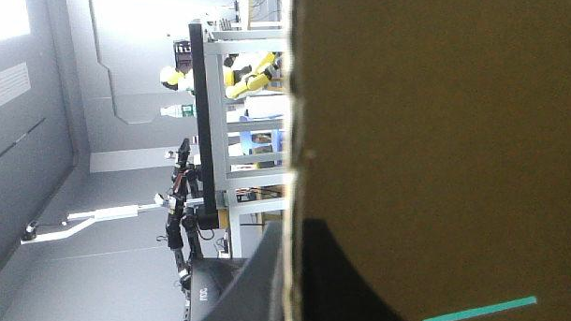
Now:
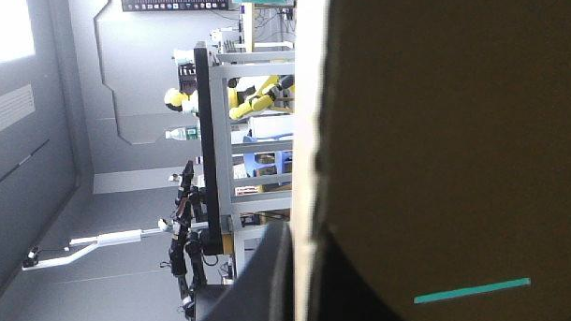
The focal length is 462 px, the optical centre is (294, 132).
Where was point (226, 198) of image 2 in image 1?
[221, 174]
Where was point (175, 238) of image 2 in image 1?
[171, 212]
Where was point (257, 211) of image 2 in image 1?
[253, 187]
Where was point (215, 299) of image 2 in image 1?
[211, 271]
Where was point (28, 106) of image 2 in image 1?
[23, 84]
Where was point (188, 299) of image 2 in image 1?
[184, 271]
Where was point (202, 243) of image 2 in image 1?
[198, 218]
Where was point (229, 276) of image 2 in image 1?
[225, 251]
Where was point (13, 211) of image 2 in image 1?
[10, 189]
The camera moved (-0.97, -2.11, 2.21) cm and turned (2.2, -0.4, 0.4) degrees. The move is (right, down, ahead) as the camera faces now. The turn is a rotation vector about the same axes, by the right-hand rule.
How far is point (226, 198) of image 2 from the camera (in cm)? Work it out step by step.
Match in image 1: (221, 174)
Lens distortion: small
Corrected for the turn = (221, 174) rotated by (-2.2, 0.4, -0.4) degrees = (224, 192)
Parallax in y = 192 - 198 = -6 px, too small to triangulate
Depth ≈ 206.3 cm
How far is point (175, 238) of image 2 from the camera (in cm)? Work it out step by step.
Match in image 1: (171, 212)
Lens distortion: small
Corrected for the turn = (171, 212) rotated by (-2.2, 0.4, -0.4) degrees = (174, 231)
Parallax in y = 231 - 238 = -7 px, too small to triangulate
Depth ≈ 203.0 cm
